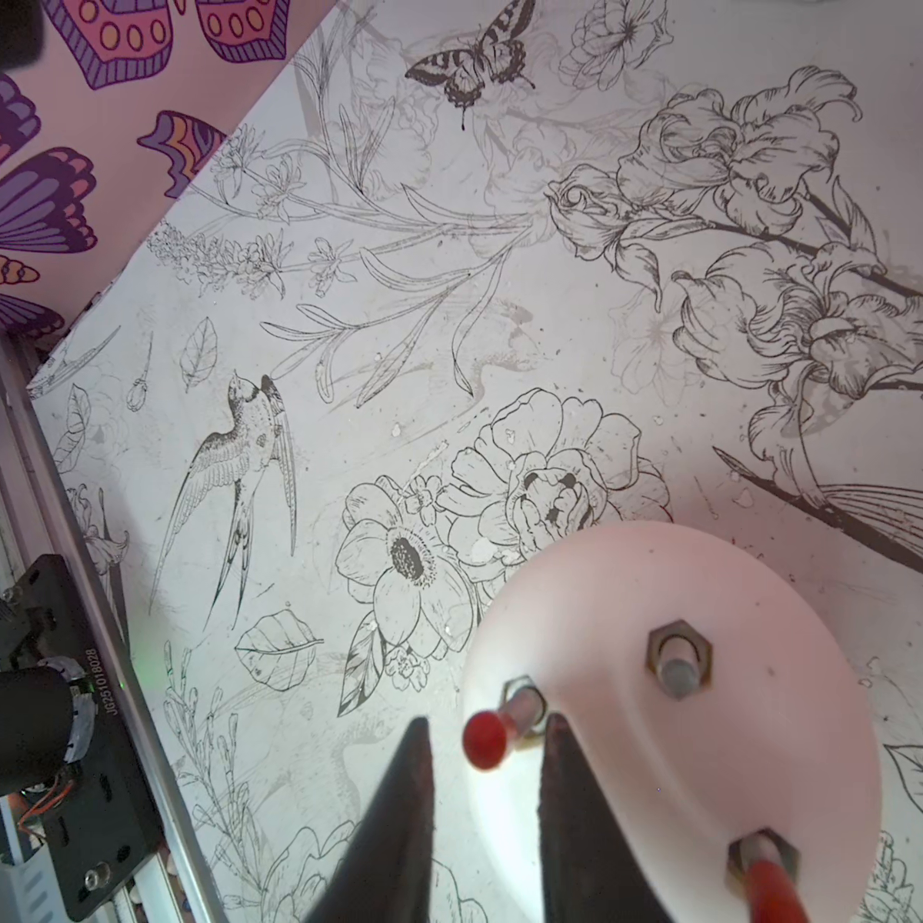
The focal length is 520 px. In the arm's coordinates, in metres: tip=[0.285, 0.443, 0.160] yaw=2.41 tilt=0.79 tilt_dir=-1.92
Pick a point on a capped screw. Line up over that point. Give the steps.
Capped screw: pixel (522, 706)
Spot straight below the gripper: (501, 736)
Gap right in the image ≈ -0.002 m
Gap up in the image ≈ 0.002 m
Image right, in the arm's axes = (cos(yaw), sin(yaw)) = (cos(2.41), sin(2.41)) = (-0.744, 0.668)
Image up, in the arm's axes = (-sin(yaw), cos(yaw)) = (-0.668, -0.744)
Move = gap right × image right + gap up × image up = -0.002 × (-0.744, 0.668) + 0.002 × (-0.668, -0.744) = (0.000, -0.003) m
New position = tip + move = (0.285, 0.443) + (0.000, -0.003) = (0.285, 0.440) m
Distance to move = √(0.000² + (-0.003)²) = 0.003 m
Lined up before moving (within 0.02 m)? 0.003 < 0.02, so yes
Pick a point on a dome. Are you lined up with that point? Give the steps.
Dome: pixel (677, 766)
Spot straight below the gripper: (501, 736)
Gap right in the image ≈ 0.032 m
Gap up in the image ≈ -0.007 m
Image right, in the arm's axes = (cos(yaw), sin(yaw)) = (cos(2.41), sin(2.41)) = (-0.744, 0.668)
Image up, in the arm's axes = (-sin(yaw), cos(yaw)) = (-0.668, -0.744)
Move = gap right × image right + gap up × image up = 0.032 × (-0.744, 0.668) + (-0.007) × (-0.668, -0.744) = (-0.019, 0.027) m
New position = tip + move = (0.285, 0.443) + (-0.019, 0.027) = (0.266, 0.470) m
Distance to move = √((-0.019)² + 0.027²) = 0.033 m
Lined up (within 0.02 m)? 0.033 ≥ 0.02, so no
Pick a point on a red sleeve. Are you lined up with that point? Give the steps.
Red sleeve: pixel (770, 884)
Spot straight below the gripper: (501, 736)
Gap right in the image ≈ 0.046 m
Gap up in the image ≈ -0.022 m
Image right, in the arm's axes = (cos(yaw), sin(yaw)) = (cos(2.41), sin(2.41)) = (-0.744, 0.668)
Image up, in the arm's axes = (-sin(yaw), cos(yaw)) = (-0.668, -0.744)
Move = gap right × image right + gap up × image up = 0.046 × (-0.744, 0.668) + (-0.022) × (-0.668, -0.744) = (-0.020, 0.047) m
New position = tip + move = (0.285, 0.443) + (-0.020, 0.047) = (0.265, 0.490) m
Distance to move = √((-0.020)² + 0.047²) = 0.051 m
Lined up (within 0.02 m)? 0.051 ≥ 0.02, so no
